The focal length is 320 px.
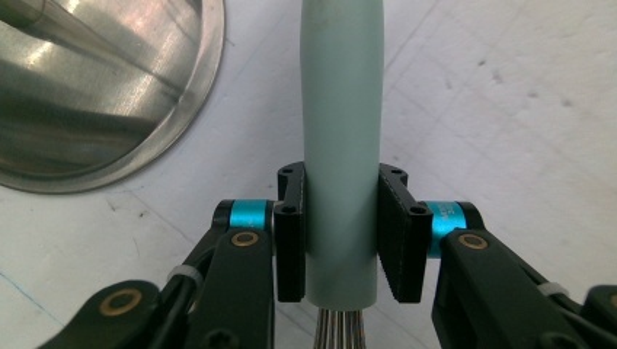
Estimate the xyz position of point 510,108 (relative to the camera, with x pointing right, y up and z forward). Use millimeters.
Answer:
(85, 28, 132)

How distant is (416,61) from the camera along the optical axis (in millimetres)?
134

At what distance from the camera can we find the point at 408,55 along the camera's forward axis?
134mm

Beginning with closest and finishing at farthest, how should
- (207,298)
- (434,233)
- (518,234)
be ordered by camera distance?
(207,298), (434,233), (518,234)

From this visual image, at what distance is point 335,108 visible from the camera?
3.36 inches

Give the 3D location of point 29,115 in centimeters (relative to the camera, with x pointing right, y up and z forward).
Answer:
(-11.8, 2.5, 13.2)

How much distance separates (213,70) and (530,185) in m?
0.142

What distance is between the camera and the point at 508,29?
0.133 meters

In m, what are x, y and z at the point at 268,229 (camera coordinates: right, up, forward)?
(-0.010, -0.013, 0.078)

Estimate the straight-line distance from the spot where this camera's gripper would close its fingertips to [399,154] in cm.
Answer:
3.8

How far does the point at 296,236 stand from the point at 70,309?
0.126 meters

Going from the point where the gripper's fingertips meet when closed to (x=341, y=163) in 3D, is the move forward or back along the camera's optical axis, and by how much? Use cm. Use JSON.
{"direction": "back", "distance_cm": 2.5}

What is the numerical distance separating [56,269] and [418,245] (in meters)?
0.152

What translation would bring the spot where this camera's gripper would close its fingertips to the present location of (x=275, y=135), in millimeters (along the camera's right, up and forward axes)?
(-24, 24, 22)

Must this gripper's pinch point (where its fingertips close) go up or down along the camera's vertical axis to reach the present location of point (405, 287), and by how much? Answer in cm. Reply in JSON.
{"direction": "down", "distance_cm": 2.0}

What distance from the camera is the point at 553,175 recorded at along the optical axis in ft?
0.427

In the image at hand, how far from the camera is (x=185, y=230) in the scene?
0.445 ft

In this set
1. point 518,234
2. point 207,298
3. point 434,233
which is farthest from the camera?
point 518,234

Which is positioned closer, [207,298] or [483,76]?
[207,298]

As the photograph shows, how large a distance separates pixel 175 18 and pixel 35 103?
6.9cm

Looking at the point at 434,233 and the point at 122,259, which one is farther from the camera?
the point at 122,259

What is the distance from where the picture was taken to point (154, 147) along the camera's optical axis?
0.443ft

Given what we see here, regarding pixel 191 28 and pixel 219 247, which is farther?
pixel 191 28

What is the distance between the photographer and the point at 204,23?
13.5 cm

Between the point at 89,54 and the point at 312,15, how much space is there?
0.356 ft

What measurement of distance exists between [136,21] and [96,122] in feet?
0.155

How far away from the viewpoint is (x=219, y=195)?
0.445ft
